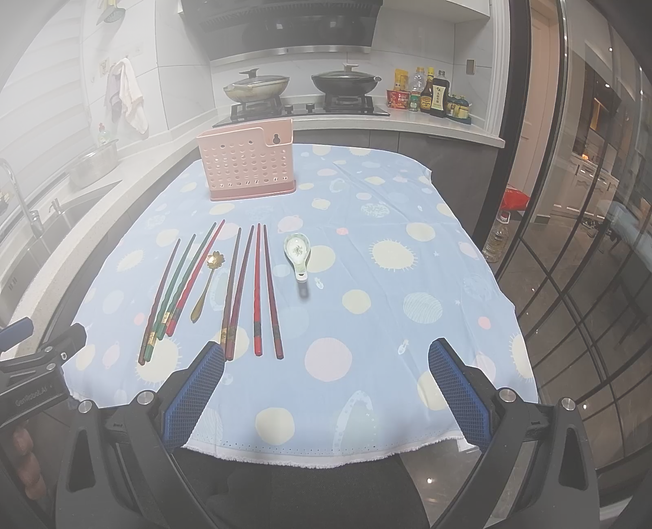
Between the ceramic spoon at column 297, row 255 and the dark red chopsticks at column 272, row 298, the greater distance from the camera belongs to the ceramic spoon.
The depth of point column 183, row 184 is 556 mm.
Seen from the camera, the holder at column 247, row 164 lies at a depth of 433 mm.
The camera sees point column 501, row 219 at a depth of 1226 mm.
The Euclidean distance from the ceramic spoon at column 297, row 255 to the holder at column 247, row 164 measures 231 mm.
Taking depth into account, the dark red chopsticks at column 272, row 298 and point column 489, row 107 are 1280 mm apart.
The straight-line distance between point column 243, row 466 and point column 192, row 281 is 246 mm.
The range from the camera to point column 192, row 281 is 314 mm.
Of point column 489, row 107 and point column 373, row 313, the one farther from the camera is point column 489, row 107.
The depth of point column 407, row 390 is 211 mm.
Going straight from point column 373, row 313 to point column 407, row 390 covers 96 mm.
